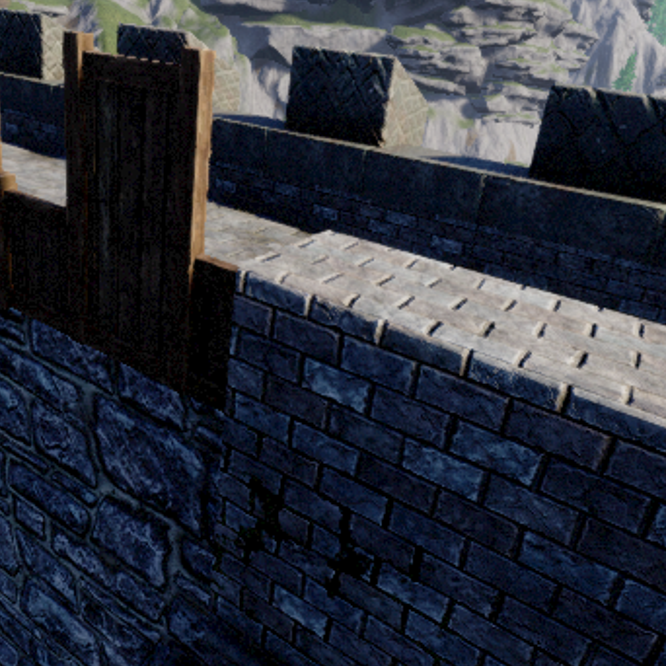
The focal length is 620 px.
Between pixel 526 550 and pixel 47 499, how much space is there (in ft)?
15.1

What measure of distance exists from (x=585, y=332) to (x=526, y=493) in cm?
78

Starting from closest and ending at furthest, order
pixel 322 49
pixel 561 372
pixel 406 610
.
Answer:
1. pixel 561 372
2. pixel 406 610
3. pixel 322 49

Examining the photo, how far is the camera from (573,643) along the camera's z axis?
287 centimetres

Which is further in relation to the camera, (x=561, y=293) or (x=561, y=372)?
(x=561, y=293)

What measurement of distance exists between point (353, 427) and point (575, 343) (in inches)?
42.3

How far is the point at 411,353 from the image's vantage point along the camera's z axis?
2.79 m

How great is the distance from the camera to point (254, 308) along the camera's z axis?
125 inches

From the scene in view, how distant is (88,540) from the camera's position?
221 inches

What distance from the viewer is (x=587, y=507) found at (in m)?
2.63

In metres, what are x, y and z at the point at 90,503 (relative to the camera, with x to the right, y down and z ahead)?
(-2.13, 1.46, 5.40)

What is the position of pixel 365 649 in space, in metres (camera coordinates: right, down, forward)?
(0.16, 1.69, 3.54)

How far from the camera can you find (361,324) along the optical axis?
2.88 m

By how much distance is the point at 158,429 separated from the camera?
15.2ft

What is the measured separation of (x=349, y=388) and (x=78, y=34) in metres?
2.78

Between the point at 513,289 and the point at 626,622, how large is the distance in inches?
60.9

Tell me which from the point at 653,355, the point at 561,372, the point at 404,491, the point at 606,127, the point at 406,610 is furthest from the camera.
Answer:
the point at 606,127

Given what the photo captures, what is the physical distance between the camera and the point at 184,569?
5.00 meters

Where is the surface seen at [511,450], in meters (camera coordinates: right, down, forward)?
(0.73, 0.48, 2.71)

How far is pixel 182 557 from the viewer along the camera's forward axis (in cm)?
496

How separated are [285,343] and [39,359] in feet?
9.86

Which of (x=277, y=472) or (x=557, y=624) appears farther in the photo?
(x=277, y=472)

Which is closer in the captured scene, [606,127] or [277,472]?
[277,472]
